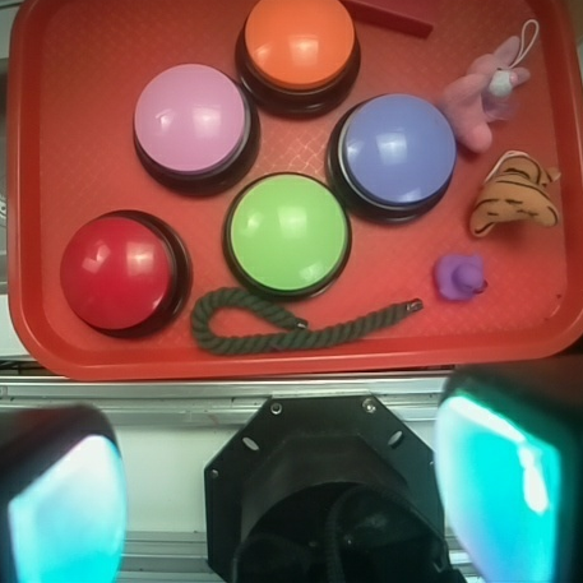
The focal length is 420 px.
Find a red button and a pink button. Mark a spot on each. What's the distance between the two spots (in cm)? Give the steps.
Red button: pixel (115, 269), depth ≈ 25.9 cm
Pink button: pixel (190, 119), depth ≈ 26.4 cm
Gap across the image ≈ 10.6 cm
Depth gap = 26.4 - 25.9 = 0.5 cm
Distance = √(gap across the image² + depth gap²) = √(10.6² + 0.5²) = 10.6 cm
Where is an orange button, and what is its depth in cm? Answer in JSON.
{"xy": [297, 36], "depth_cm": 26.5}
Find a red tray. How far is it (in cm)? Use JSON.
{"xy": [37, 200], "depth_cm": 29.0}
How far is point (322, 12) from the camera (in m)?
0.27
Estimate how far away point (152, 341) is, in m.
0.29
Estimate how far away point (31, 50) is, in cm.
29.1
